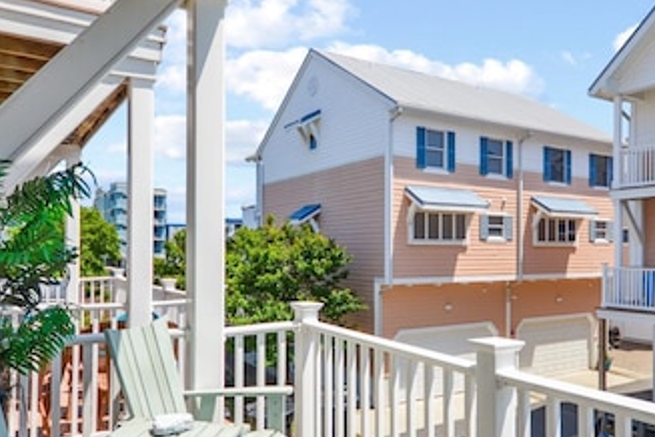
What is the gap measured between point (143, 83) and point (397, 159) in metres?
7.53

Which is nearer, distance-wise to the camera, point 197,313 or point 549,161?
point 197,313

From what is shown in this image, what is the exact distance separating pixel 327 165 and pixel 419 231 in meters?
2.80

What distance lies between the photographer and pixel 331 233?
13417mm

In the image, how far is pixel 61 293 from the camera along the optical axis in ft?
24.1

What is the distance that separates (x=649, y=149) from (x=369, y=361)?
9107 mm

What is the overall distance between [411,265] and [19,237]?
10384 millimetres

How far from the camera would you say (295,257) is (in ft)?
38.4

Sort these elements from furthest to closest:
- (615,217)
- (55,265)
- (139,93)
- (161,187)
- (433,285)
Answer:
1. (161,187)
2. (433,285)
3. (615,217)
4. (139,93)
5. (55,265)

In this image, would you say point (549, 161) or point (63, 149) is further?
point (549, 161)

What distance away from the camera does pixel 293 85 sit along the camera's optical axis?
1481 centimetres

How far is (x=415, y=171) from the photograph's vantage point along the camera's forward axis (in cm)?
1218

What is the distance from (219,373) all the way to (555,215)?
1212cm

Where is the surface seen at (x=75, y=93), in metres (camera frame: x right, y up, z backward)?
(-1.08, 0.53, -2.69)

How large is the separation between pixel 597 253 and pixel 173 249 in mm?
10793

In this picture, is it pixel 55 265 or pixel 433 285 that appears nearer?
pixel 55 265

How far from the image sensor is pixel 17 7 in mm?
4224

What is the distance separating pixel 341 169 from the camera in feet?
43.3

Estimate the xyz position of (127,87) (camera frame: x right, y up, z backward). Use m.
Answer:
(-1.67, 1.10, -5.24)

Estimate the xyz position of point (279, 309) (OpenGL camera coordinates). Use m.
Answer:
(-0.86, -1.70, -10.94)

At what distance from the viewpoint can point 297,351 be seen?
10.6ft

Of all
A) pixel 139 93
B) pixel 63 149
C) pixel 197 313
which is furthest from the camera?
pixel 63 149

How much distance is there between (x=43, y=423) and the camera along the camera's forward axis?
474 cm
